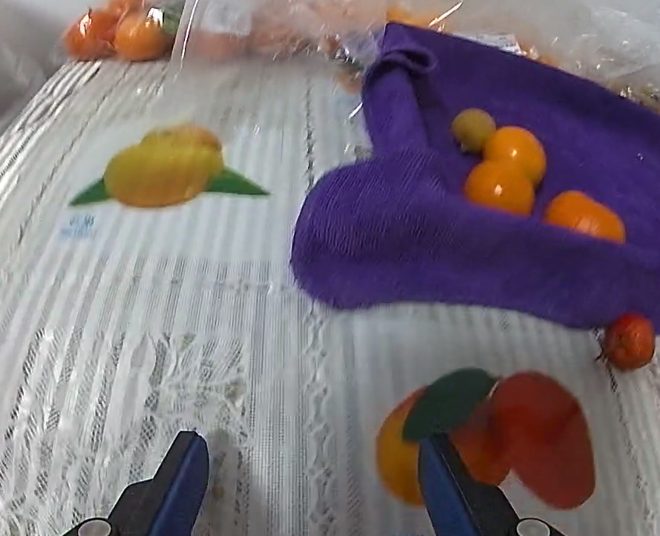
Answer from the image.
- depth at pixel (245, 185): 199 millimeters
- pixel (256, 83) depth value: 265 millimeters
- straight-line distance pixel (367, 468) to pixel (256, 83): 231 millimeters
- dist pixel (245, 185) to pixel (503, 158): 121 millimeters
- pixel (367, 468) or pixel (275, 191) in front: Pixel (367, 468)
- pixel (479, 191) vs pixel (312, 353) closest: Pixel (312, 353)
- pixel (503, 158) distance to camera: 203 millimeters
